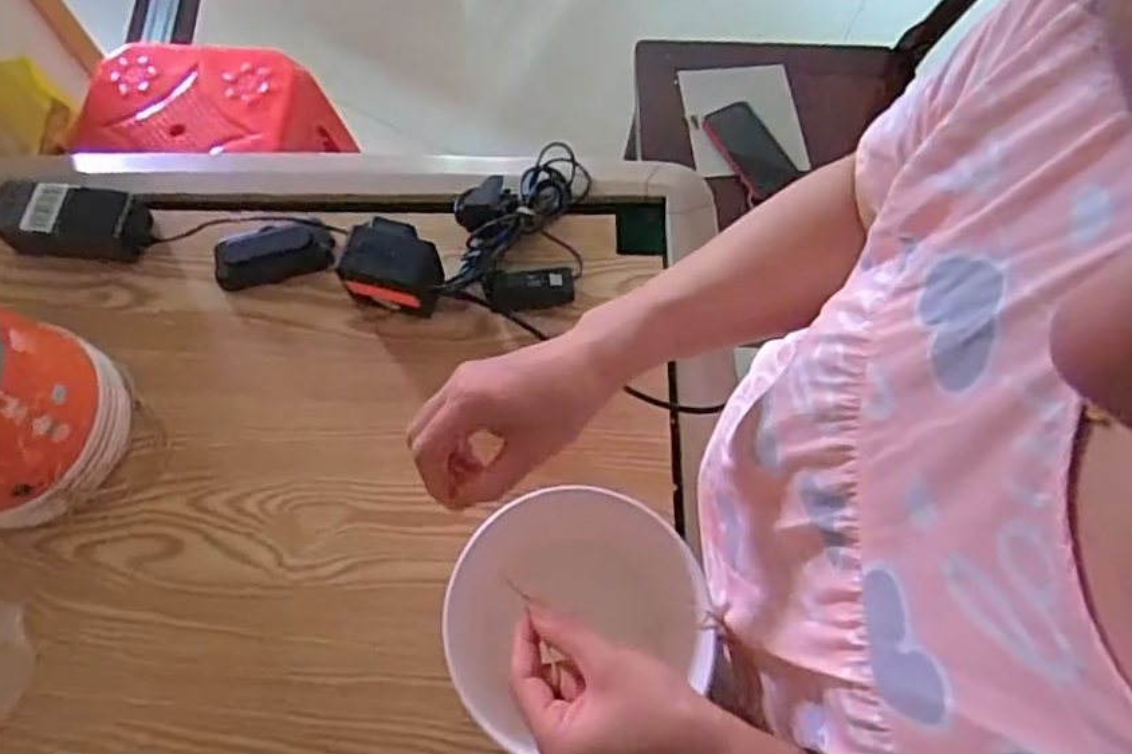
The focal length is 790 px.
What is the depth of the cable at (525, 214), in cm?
72.3
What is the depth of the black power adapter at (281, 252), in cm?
73.0
